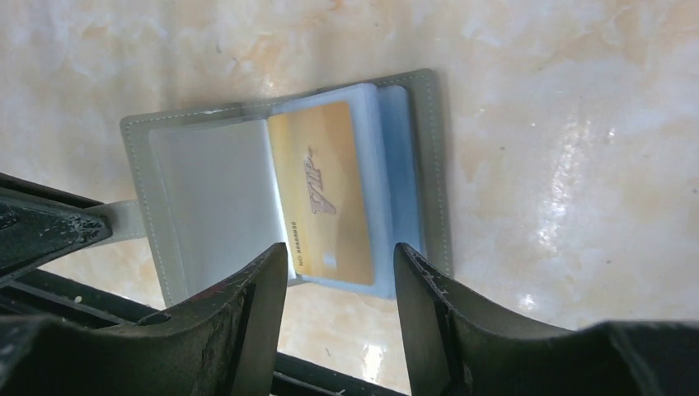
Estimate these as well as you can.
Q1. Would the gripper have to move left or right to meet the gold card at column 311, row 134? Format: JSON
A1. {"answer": "left"}

